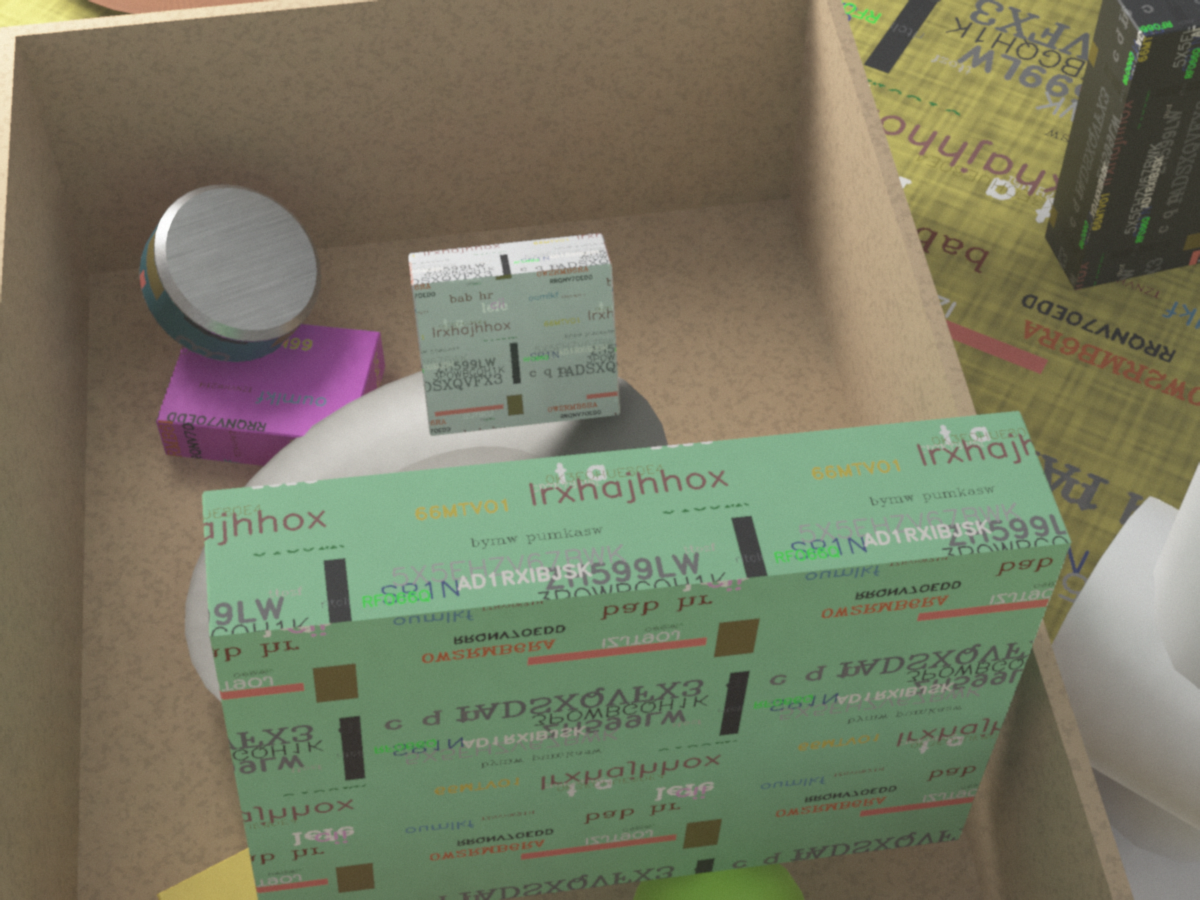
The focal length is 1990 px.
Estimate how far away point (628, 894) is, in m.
0.858
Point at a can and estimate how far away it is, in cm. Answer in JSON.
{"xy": [230, 273], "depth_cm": 97.3}
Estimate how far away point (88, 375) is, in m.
1.036
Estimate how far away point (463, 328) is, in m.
0.865
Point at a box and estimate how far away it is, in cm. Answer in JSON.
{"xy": [625, 657], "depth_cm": 65.2}
